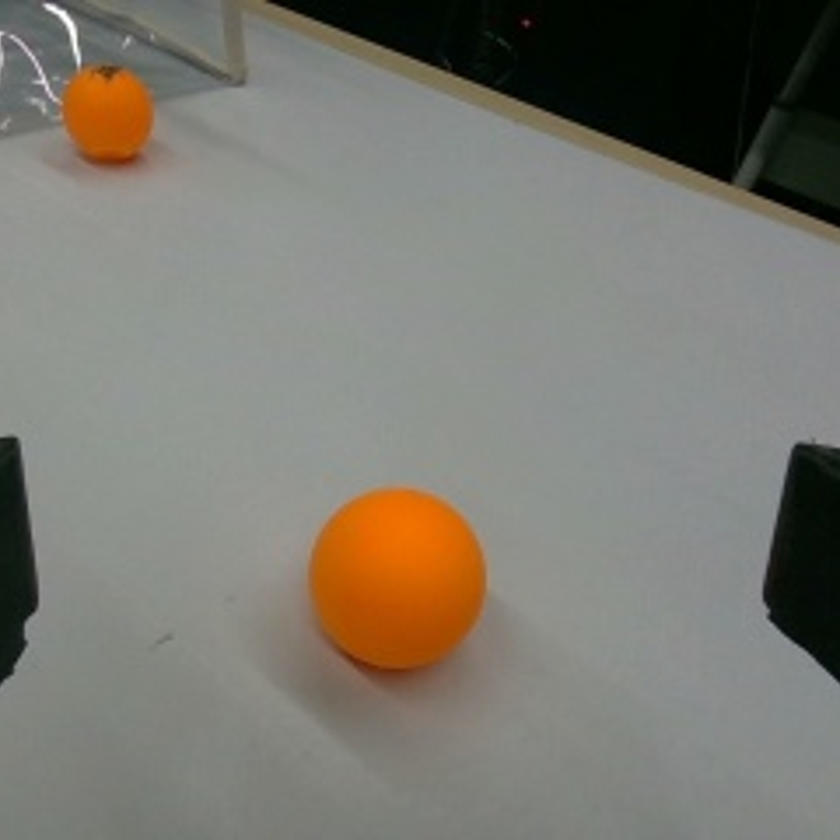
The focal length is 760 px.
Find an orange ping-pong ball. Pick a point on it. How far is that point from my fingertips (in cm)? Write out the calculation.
Where the fingertips would meet: at (395, 463), depth ~ 11.2 cm
Orange ping-pong ball: at (393, 558), depth ~ 15.7 cm
Forward = object depth - fingertip depth = 15.7 - 11.2 = 4.5 cm
Right of the fingertips ~ 0.3 cm
Down from the fingertips ~ 2.2 cm
Straight-line distance = sqrt(forward**2 + right**2 + down**2) = sqrt(4.5**2 + 0.3**2 + 2.2**2) = 5.0 cm
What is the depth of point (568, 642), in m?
0.191
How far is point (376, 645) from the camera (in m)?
0.161
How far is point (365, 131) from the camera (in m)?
0.419
